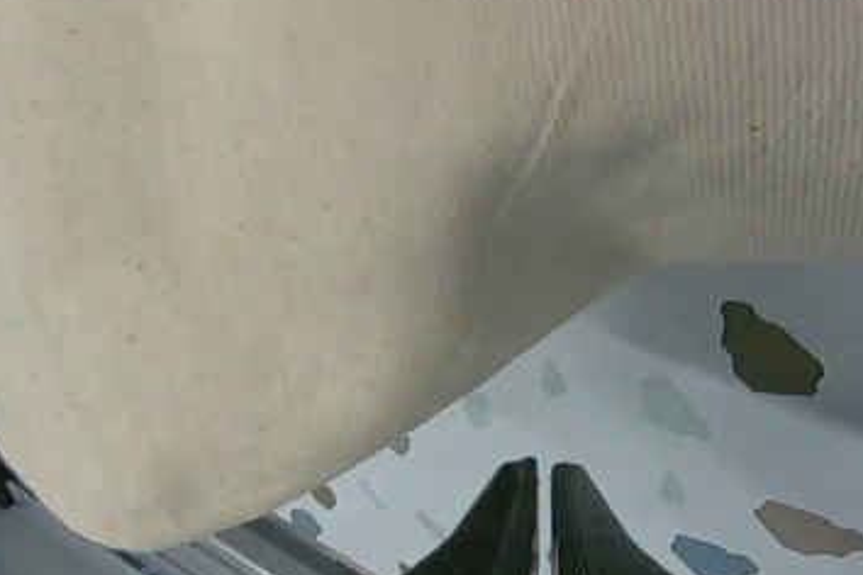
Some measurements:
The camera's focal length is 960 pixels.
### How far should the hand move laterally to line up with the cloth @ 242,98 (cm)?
2.6 cm left

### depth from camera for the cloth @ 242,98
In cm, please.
8.5 cm

